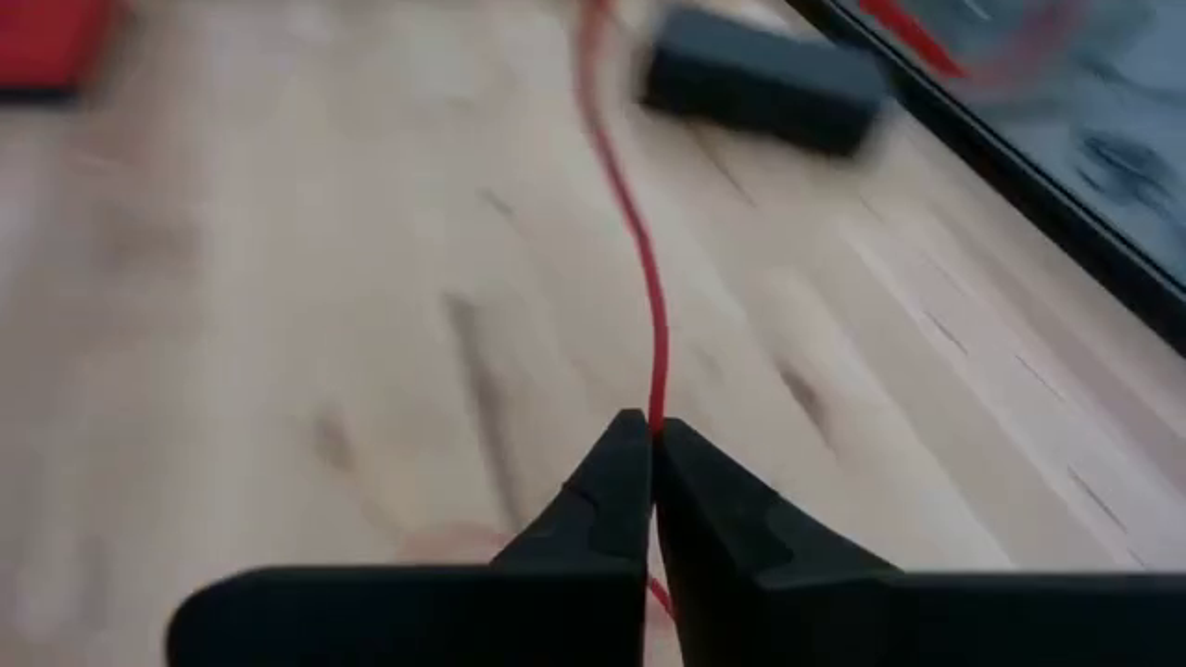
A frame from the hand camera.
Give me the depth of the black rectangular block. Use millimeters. Roughly 353 millimetres.
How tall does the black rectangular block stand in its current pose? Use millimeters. Roughly 40 millimetres.
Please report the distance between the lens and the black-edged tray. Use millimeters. Roughly 321 millimetres.
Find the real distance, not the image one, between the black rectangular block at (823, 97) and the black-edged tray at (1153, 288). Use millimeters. Roughly 205 millimetres.
